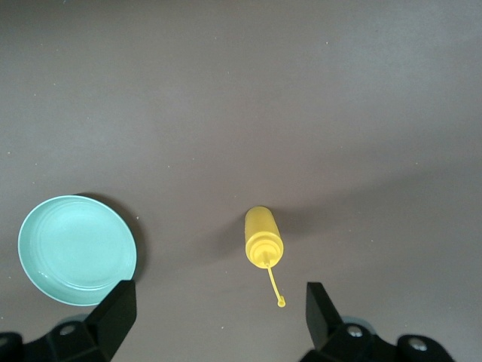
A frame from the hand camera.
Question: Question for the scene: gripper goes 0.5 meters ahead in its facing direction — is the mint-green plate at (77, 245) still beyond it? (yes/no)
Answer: No

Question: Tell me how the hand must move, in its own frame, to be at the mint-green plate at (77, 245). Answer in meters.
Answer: Left: 0.274 meters, down: 0.090 meters, forward: 0.336 meters

